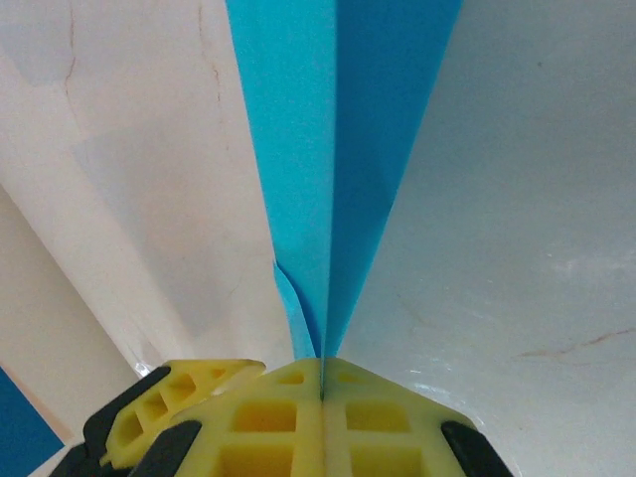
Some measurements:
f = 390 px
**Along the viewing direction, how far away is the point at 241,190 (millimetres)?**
180 millimetres

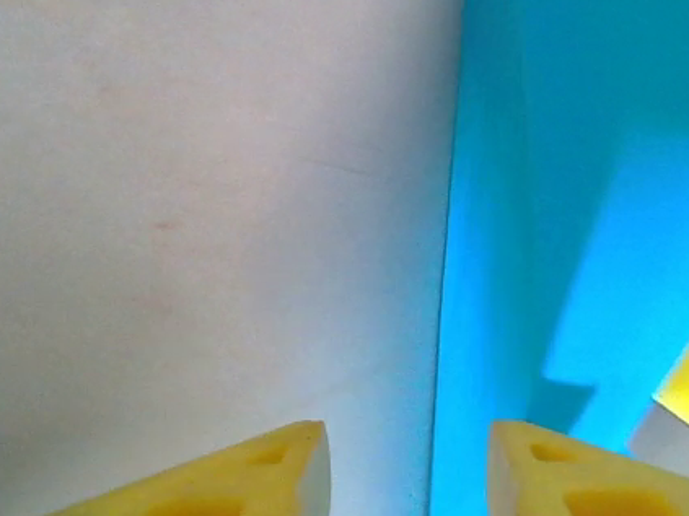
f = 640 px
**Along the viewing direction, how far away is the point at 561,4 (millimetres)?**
127 millimetres

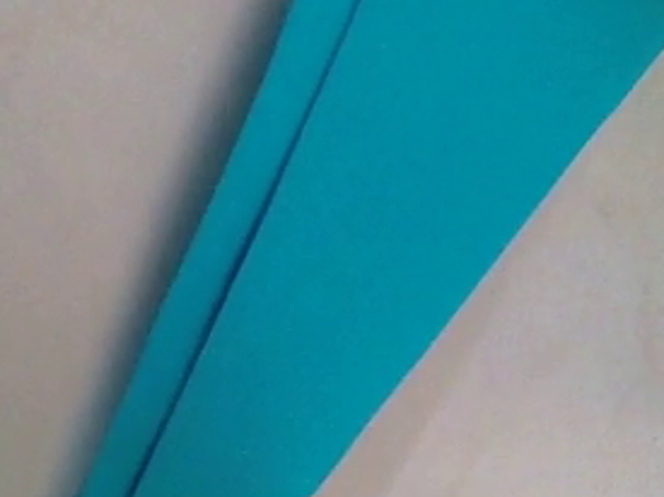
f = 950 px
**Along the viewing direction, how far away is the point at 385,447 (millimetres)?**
103 millimetres

